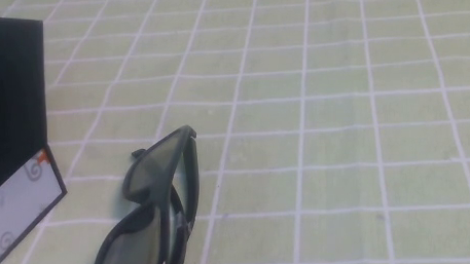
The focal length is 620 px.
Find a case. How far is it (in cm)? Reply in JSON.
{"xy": [9, 145], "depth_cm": 34.8}
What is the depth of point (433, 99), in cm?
44.8
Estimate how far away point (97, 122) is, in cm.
45.9
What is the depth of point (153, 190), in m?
0.339
